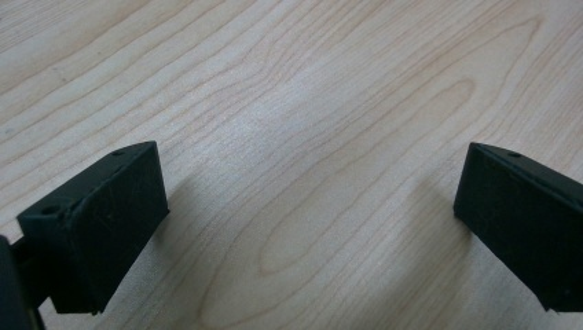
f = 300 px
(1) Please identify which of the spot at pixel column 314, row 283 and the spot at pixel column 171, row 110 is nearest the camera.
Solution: The spot at pixel column 314, row 283
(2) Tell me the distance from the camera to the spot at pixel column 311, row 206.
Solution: Approximately 9.6 cm
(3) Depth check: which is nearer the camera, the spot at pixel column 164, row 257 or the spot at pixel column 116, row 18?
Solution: The spot at pixel column 164, row 257
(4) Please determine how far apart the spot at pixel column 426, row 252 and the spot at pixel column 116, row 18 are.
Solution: Approximately 14.9 cm
